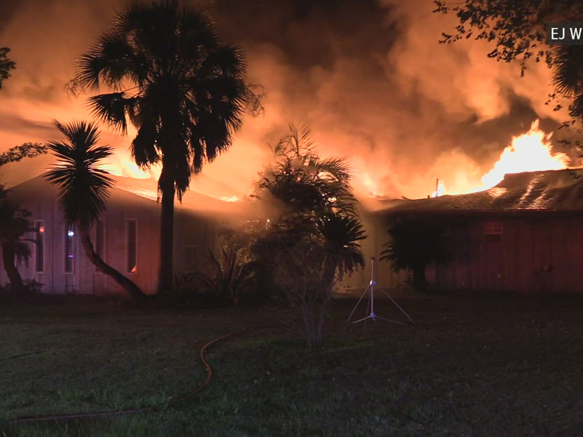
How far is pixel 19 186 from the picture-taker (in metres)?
23.8

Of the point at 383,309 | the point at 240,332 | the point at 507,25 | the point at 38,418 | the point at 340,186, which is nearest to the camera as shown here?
the point at 38,418

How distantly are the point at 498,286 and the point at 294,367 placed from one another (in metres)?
15.7

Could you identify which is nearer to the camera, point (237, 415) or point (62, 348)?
point (237, 415)

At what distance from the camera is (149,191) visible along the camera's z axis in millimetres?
25607

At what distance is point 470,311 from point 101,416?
10.7 meters

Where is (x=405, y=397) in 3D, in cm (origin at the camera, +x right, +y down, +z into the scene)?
(122, 193, 734)

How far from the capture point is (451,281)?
23.5 meters

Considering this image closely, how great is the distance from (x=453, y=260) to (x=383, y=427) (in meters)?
17.8

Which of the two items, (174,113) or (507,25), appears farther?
(174,113)

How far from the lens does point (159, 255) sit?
60.8 feet

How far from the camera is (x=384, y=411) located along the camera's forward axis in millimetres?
6891

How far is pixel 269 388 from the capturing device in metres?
7.92

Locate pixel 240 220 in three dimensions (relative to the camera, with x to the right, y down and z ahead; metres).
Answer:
(-1.50, 0.05, 20.14)

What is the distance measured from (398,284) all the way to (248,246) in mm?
6985

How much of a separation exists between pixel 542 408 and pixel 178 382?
4.13m

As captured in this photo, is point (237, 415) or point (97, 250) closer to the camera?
point (237, 415)

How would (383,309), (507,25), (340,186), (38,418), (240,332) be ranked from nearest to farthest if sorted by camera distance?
1. (38,418)
2. (507,25)
3. (240,332)
4. (383,309)
5. (340,186)

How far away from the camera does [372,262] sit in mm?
12887

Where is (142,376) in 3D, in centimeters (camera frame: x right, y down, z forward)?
(-189, 201, 865)

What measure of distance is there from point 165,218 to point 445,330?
29.3ft

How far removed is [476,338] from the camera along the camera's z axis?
1072 centimetres

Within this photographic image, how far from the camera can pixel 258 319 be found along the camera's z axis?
1455 cm
